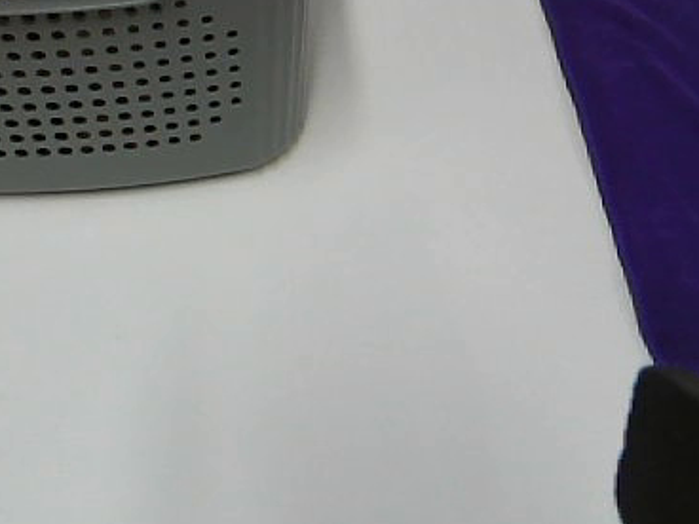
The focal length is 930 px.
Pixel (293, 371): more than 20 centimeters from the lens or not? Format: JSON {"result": true}
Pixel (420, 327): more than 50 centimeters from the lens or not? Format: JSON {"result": false}
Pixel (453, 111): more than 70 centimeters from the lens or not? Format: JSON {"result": false}
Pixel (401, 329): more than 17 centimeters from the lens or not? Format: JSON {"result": true}
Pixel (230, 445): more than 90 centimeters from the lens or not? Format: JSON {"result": false}
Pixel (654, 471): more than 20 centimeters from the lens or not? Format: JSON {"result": false}
